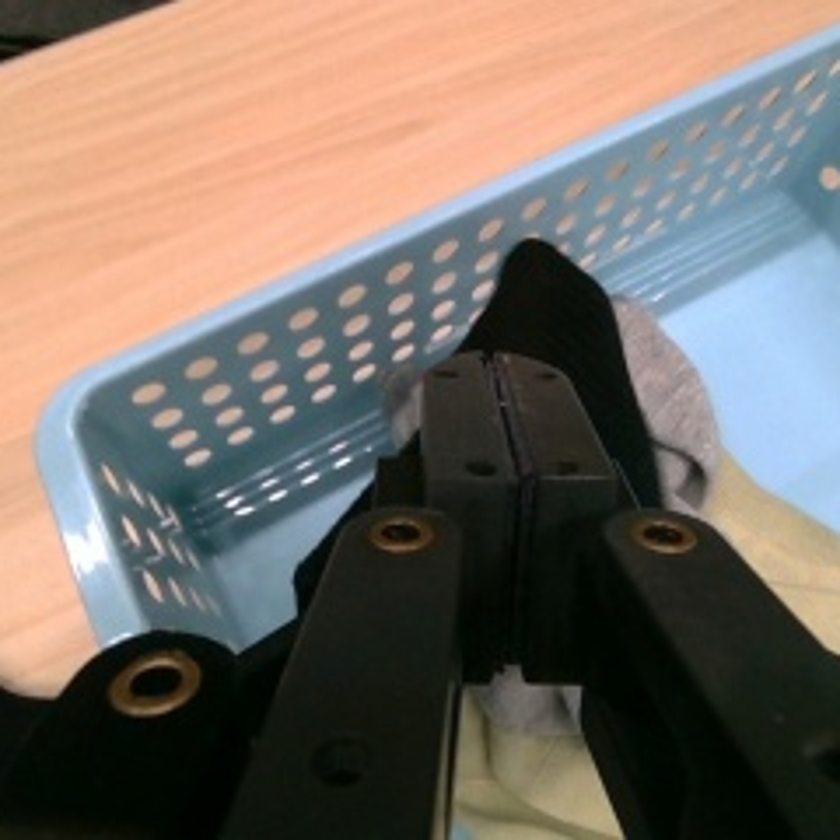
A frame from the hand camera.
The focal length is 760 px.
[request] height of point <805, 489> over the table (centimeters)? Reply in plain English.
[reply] Its height is 0.0 centimetres.
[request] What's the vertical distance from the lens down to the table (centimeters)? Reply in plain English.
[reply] It's 25.7 centimetres up.
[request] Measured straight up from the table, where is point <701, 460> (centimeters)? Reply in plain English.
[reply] It's 3.0 centimetres up.
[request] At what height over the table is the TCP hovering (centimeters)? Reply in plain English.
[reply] The drop is 15.2 centimetres.
